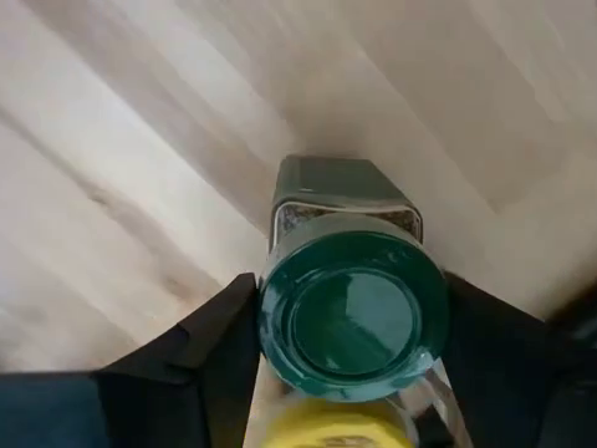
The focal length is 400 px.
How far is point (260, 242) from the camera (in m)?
0.203
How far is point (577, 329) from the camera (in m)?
0.218
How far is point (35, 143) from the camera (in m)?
0.184
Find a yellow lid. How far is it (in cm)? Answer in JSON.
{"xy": [319, 423], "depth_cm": 11.1}
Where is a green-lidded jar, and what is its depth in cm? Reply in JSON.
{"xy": [353, 286], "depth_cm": 8.7}
